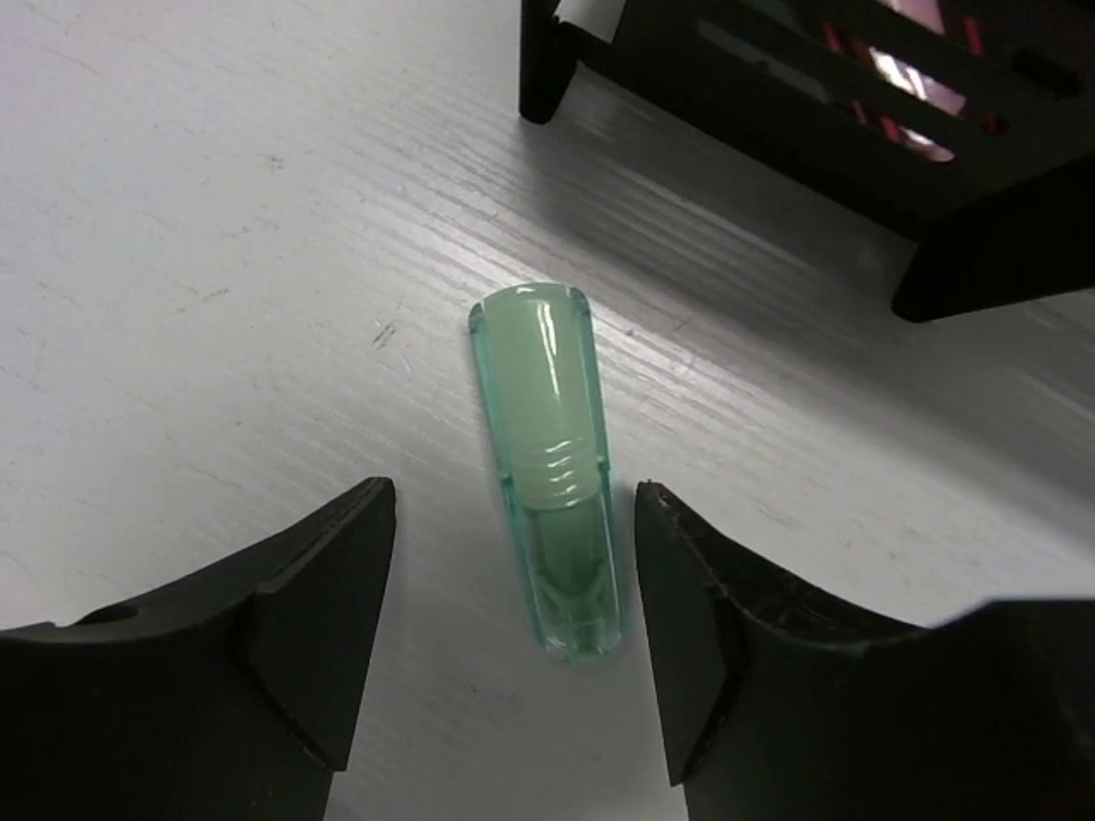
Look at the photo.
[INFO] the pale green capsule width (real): 0.024 meters
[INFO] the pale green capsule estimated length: 0.084 meters
